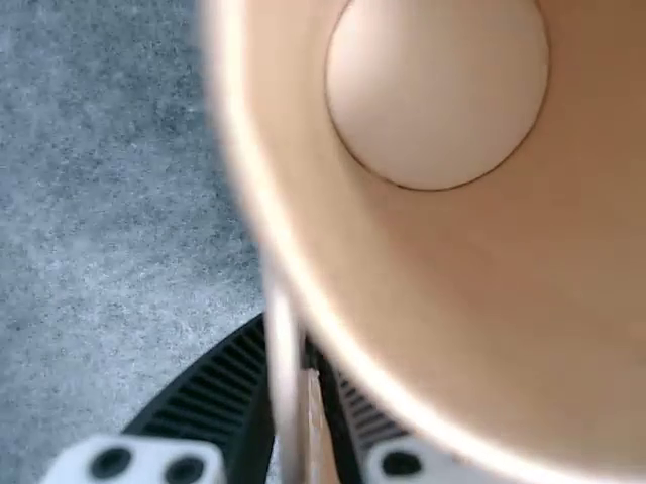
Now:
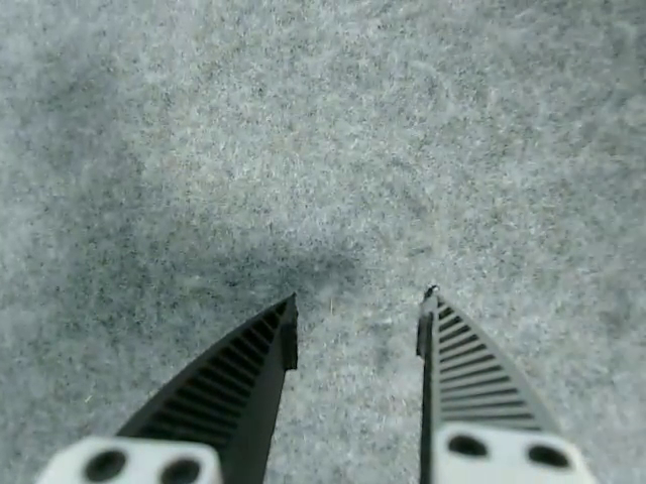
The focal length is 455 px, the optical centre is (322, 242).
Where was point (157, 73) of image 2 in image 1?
out of view
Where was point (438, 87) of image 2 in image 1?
[180, 323]
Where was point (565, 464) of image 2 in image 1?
on the gripper
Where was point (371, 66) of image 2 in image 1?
[131, 313]
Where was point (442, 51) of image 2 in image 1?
[177, 300]
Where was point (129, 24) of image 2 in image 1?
out of view
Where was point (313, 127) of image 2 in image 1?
[102, 356]
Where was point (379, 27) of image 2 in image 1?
[129, 287]
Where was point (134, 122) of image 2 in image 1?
out of view
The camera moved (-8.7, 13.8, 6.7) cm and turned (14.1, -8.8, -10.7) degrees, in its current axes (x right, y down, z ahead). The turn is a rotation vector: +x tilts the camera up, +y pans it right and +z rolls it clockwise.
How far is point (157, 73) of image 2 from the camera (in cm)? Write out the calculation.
In image 1: out of view, so can't triangulate
Estimated depth: about 17.5 cm
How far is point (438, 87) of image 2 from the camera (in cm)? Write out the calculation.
In image 1: (180, 323)
Lens distortion: small
With the camera's turn undone = (180, 323) rotated by (-14.1, 8.8, 10.7) degrees = (223, 417)
Disparity in y = 417 - 87 = 330 px
Pixels from centre = 417 - 242 = 175 px
Depth = (focal length * move down - pixels from centre * move ahead) / disparity = (455 * 13.8 - 175 * 6.7) / 330 = (6279 - 1172.5) / 330 = 5106.5 / 330 = 15.5 cm
